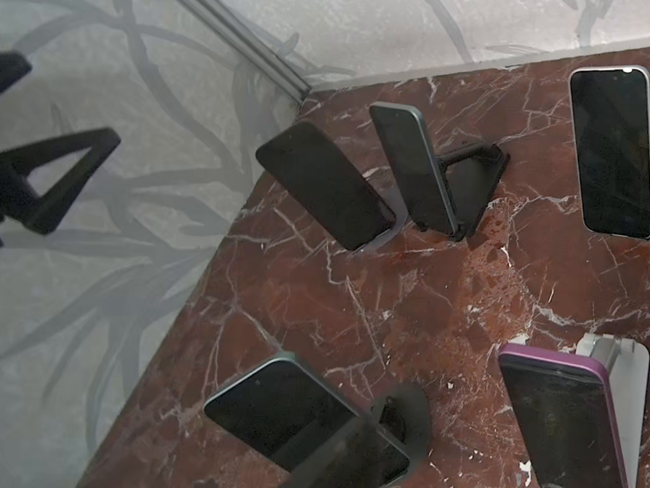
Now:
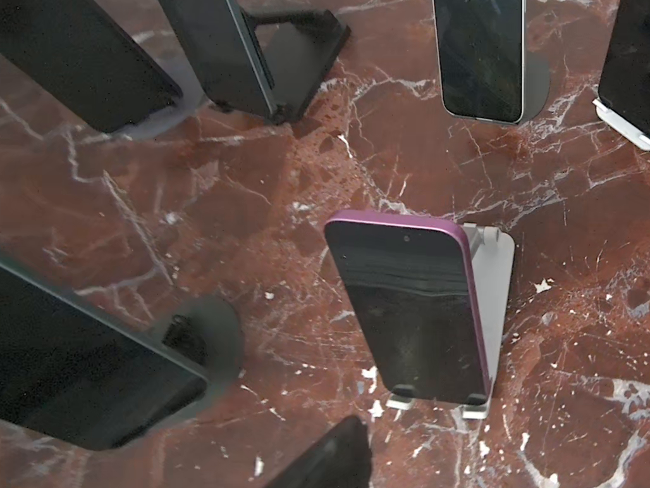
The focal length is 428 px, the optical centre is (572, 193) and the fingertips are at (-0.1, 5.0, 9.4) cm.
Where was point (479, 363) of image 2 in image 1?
[619, 477]
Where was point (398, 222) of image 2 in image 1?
[552, 358]
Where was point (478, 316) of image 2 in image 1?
[617, 434]
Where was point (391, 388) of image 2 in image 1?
[543, 485]
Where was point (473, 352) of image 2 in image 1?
[613, 466]
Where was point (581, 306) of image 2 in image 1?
out of view
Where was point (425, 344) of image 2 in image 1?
[572, 455]
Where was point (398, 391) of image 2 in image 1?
out of view
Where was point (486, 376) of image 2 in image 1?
out of view
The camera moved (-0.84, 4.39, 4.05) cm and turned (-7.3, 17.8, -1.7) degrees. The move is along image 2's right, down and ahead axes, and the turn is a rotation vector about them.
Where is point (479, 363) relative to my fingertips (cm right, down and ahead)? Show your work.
Same point in image 1: (619, 477)
Lens distortion: small, but non-square pixels can throw off triangulation
Depth ≈ 25.6 cm
Right of the camera ≈ -5.5 cm
Down from the camera ≈ 9.5 cm
Offset = (right, down, depth) - fingertips = (-5.5, 9.5, 25.6) - (-0.1, 5.0, 9.4) = (-5.4, 4.5, 16.2) cm
Between the fingers? no
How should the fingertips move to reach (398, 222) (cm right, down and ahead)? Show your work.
Same point in image 1: (552, 358)
Lens distortion: small, but non-square pixels can throw off triangulation
Depth ≈ 20.3 cm
Right of the camera = (x - centre x) * depth / focal length = (398 - 572) * 20.3 / 428 = -8.3 cm
Down from the camera = (y - centre y) * depth / focal length = (222 - 193) * 20.3 / 428 = 1.4 cm
Offset = (right, down, depth) - fingertips = (-8.3, 1.4, 20.3) - (-0.1, 5.0, 9.4) = (-8.2, -3.6, 10.9) cm
Between the fingers? no
